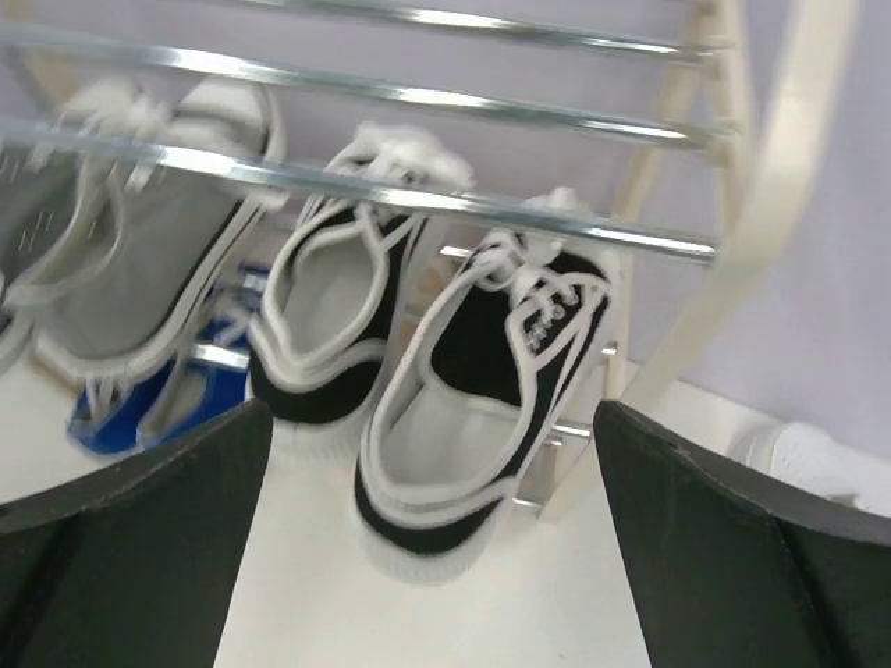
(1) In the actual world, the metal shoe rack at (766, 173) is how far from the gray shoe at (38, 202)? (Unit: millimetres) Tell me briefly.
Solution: Somewhere around 356 millimeters.
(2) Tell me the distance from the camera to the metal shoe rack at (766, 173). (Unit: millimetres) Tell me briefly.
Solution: Its depth is about 160 millimeters.
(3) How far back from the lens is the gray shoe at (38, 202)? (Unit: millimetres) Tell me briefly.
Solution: 304 millimeters or so.
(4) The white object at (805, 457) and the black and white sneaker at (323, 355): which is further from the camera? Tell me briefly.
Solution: I'd go with the white object.
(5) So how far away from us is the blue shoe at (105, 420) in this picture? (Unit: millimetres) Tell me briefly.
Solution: I'd say 412 millimeters.
